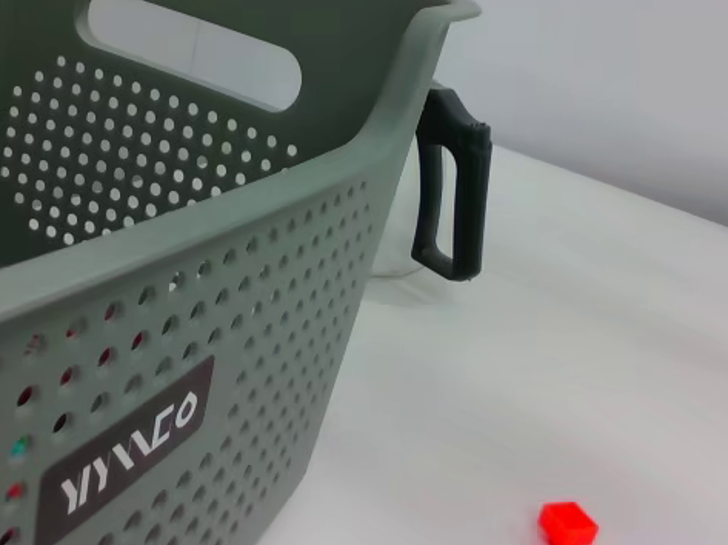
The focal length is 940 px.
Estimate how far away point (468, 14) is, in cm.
28.2
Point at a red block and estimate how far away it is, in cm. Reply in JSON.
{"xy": [568, 524], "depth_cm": 35.7}
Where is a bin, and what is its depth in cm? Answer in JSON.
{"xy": [257, 274], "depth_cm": 23.0}
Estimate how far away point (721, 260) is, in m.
0.72
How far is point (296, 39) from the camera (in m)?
0.36
